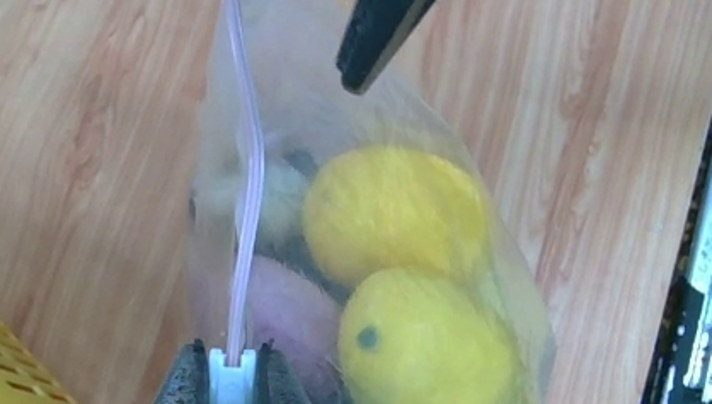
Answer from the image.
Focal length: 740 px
**What's the depth of the spot at pixel <552, 87> in this frame in centimetres? A rough figure will do. Answer in a sentence.**
I'd estimate 47 centimetres.

**Checking: how far is the spot at pixel <348, 178> from my camera right now in centimetres? A rough figure will do. Tell me briefly.**
26 centimetres from the camera.

**Give me the depth of the spot at pixel <222, 355>. Measure in centimetres. A rough figure will do. Tell me briefly.**
Maybe 13 centimetres.

**Compared to the spot at pixel <329, 336>, how much farther from the lens is the spot at pixel <573, 285> in centimetres? A rough figure will do. Tell me briefly.**
About 20 centimetres further away.

**Estimate the distance from the camera to the spot at pixel <331, 300>. Measure in centimetres. A rough figure will do. Answer in a sentence.**
It's roughly 24 centimetres from the lens.

